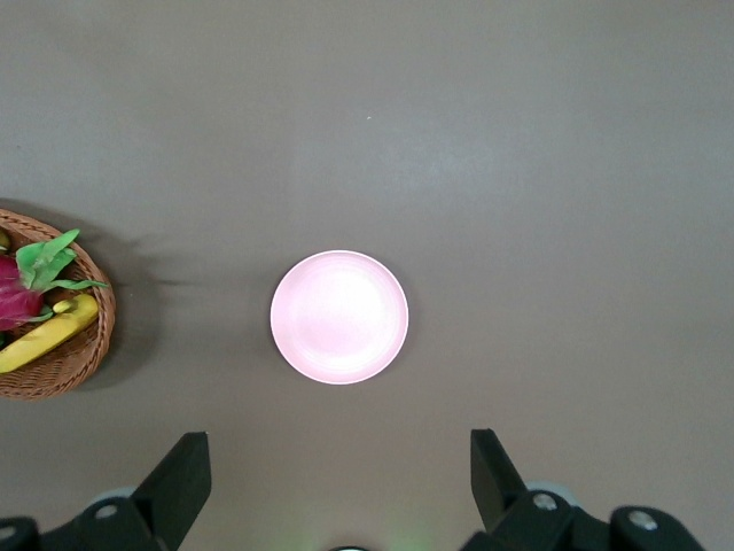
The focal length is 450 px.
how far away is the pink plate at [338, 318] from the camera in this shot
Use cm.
64.9 centimeters
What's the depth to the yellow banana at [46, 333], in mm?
577 millimeters
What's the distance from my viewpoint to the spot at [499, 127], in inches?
24.6 inches
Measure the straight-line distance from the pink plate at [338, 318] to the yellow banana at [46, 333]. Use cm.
38.6 centimeters
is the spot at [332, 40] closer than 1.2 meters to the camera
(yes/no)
yes
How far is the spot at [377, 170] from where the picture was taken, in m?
0.628 meters
